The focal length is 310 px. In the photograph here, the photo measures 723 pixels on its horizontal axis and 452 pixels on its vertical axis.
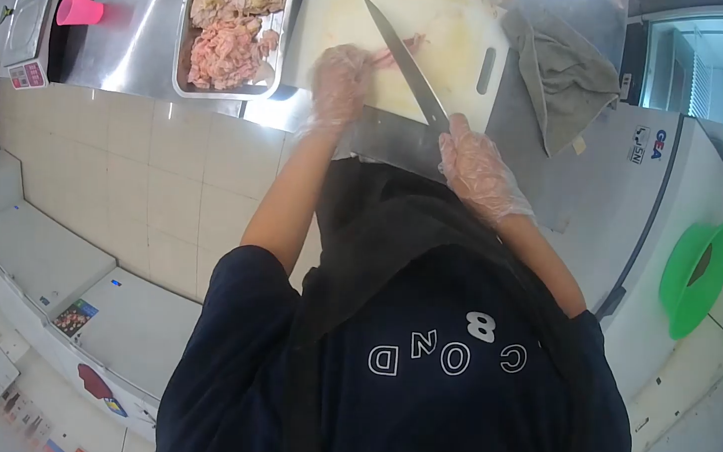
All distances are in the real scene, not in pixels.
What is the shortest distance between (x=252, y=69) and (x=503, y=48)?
1.387ft

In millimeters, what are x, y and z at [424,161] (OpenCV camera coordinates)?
(106, -105, 495)

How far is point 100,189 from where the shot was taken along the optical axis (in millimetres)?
1470

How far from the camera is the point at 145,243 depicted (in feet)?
5.27

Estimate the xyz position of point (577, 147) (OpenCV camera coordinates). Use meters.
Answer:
(0.417, -0.144, 0.465)

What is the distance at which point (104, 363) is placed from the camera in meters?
1.00

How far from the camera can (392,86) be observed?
44.7cm

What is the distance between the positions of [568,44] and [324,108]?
0.46 m

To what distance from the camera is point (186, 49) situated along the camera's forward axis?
0.41m

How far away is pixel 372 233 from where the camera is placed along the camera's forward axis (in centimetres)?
31.6

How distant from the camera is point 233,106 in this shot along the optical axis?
476 millimetres

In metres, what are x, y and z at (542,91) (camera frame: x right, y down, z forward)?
(0.313, -0.223, 0.419)

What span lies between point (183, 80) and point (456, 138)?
470 millimetres

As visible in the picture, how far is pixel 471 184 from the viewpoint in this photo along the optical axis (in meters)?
0.34

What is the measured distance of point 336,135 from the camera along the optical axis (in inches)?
15.67
